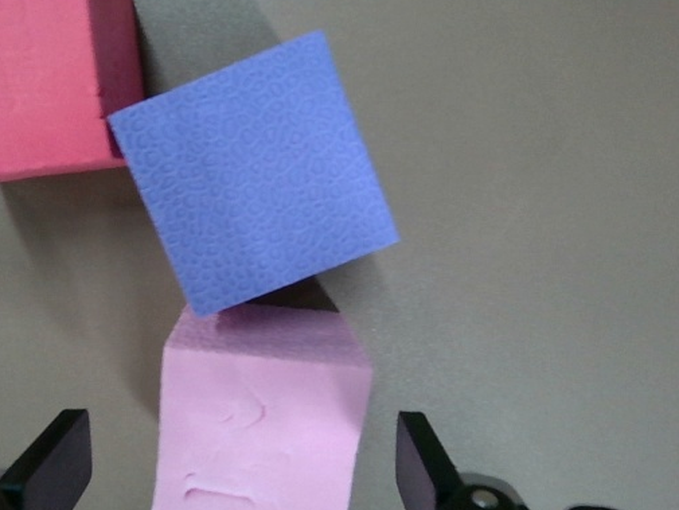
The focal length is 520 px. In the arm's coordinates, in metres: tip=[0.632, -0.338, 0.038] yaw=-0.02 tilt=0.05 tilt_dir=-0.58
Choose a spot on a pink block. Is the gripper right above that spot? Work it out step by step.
Pink block: at (260, 442)
Going straight down, the gripper lands at: (243, 441)
Offset right in the picture ≈ 0.006 m
Offset up in the picture ≈ 0.007 m
Picture right, in the arm's axes = (cos(yaw), sin(yaw)) = (cos(-0.02), sin(-0.02)) = (1.000, -0.020)
Picture up, in the arm's axes = (-sin(yaw), cos(yaw)) = (0.020, 1.000)
Move = offset right × picture right + offset up × picture up = 0.006 × (1.000, -0.020) + 0.007 × (0.020, 1.000) = (0.006, 0.007) m
Target = tip + move = (0.632, -0.338) + (0.006, 0.007) = (0.638, -0.331) m
Length of the move = √(0.006² + 0.007²) = 0.009 m
Lined up (within 0.02 m)? 0.009 < 0.02, so yes
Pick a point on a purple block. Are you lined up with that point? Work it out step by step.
Purple block: at (252, 193)
Going straight down, the gripper lands at: (243, 441)
Offset right in the picture ≈ 0.005 m
Offset up in the picture ≈ 0.078 m
Picture right, in the arm's axes = (cos(yaw), sin(yaw)) = (cos(-0.02), sin(-0.02)) = (1.000, -0.020)
Picture up, in the arm's axes = (-sin(yaw), cos(yaw)) = (0.020, 1.000)
Move = offset right × picture right + offset up × picture up = 0.005 × (1.000, -0.020) + 0.078 × (0.020, 1.000) = (0.007, 0.078) m
Target = tip + move = (0.632, -0.338) + (0.007, 0.078) = (0.639, -0.260) m
Length of the move = √(0.007² + 0.078²) = 0.078 m
Lined up (within 0.02 m)? 0.078 ≥ 0.02, so no
